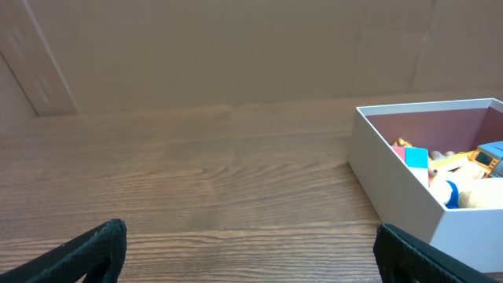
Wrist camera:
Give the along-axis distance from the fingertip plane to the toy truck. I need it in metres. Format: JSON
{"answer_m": 0.183}
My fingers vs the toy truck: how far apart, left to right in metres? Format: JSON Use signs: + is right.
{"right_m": 0.270}
